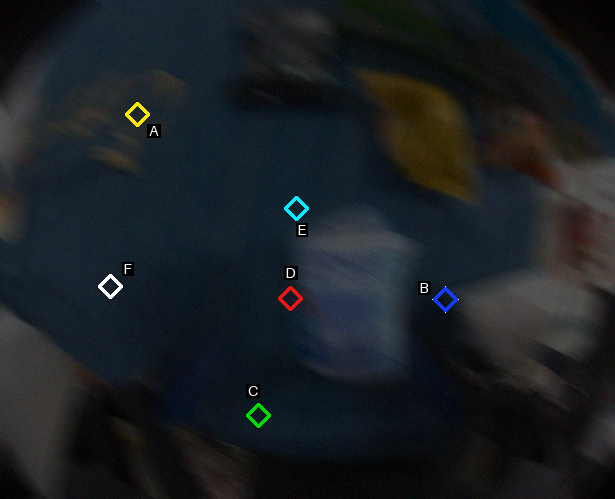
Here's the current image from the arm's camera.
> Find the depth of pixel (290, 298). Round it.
13cm.
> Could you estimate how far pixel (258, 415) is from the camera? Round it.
15cm.
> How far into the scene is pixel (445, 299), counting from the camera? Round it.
13cm.
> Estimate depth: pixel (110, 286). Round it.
13cm.
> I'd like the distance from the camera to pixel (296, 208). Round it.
13cm.
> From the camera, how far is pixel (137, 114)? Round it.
11cm.
